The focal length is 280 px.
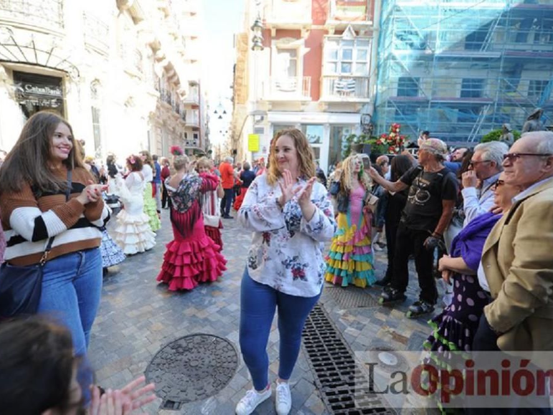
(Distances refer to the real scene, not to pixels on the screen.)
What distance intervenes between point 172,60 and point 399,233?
25910 mm

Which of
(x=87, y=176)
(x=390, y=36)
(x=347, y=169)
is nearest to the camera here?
(x=87, y=176)

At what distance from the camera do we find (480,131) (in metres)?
15.3

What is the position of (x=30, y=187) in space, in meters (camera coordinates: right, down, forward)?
(-1.49, -0.12, 1.65)

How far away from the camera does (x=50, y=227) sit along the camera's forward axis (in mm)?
1595

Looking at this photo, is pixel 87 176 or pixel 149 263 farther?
pixel 149 263

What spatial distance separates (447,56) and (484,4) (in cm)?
298

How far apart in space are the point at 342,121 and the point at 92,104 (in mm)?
12118

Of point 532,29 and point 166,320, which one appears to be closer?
point 166,320

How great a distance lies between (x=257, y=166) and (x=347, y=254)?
23.6 ft

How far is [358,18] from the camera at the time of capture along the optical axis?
1508 cm

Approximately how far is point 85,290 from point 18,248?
18.8 inches

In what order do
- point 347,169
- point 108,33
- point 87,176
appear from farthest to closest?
point 108,33, point 347,169, point 87,176

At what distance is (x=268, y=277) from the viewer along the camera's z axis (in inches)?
74.4

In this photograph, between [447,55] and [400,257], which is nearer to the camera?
[400,257]

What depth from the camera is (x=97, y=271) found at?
1.98 meters

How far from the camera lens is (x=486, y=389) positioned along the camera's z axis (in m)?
1.91

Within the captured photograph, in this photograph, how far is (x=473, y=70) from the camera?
15.2 metres

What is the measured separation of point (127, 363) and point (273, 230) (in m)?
1.96

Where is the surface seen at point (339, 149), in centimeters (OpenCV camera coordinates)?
(355, -333, 1635)

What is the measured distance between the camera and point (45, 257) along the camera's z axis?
1644mm

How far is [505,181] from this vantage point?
6.11 ft

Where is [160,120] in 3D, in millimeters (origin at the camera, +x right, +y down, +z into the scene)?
(-8442, -6285, 20070)
